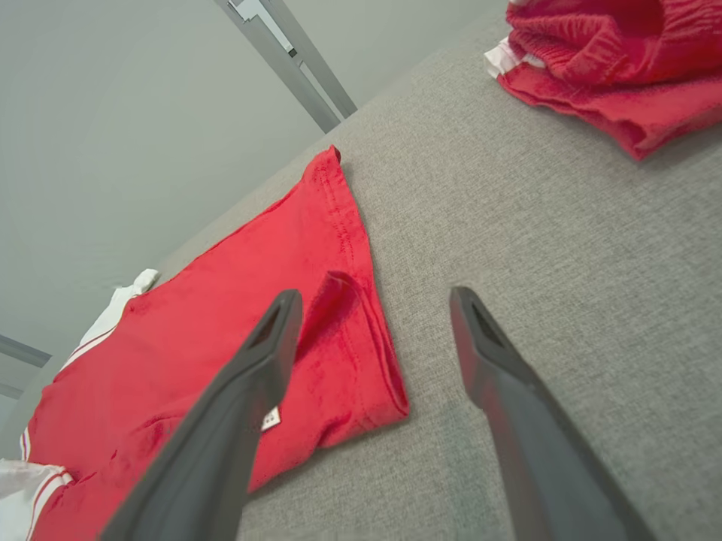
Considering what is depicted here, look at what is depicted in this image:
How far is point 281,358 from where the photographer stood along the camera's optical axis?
85 mm

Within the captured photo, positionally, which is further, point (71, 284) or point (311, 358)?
point (71, 284)

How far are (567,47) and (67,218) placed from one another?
2.943 feet

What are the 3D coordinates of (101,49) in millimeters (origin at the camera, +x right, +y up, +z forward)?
(-406, 348, 567)

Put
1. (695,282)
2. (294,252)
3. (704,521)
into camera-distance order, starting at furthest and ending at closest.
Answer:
(294,252) > (695,282) > (704,521)

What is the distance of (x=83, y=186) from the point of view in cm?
70.6

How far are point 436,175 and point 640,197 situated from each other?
0.358 ft

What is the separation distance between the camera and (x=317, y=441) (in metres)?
0.16

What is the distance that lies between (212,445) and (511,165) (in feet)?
0.64

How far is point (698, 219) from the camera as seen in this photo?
13.5cm

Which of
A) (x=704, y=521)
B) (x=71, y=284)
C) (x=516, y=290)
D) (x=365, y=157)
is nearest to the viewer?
(x=704, y=521)

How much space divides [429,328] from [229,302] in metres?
0.17

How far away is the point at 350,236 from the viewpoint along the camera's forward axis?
0.24 m

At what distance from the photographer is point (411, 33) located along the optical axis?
610mm

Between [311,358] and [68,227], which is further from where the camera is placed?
[68,227]

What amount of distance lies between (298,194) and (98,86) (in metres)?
0.54

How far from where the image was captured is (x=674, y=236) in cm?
13.7

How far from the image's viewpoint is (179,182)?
735 millimetres

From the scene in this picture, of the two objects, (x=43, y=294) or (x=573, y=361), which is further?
(x=43, y=294)

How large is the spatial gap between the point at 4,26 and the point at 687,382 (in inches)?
33.57

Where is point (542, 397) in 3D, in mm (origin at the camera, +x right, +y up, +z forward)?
(35, -25, 71)

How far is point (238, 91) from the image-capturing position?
2.111 ft

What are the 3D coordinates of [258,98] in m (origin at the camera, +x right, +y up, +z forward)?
(-0.181, 0.306, 0.656)
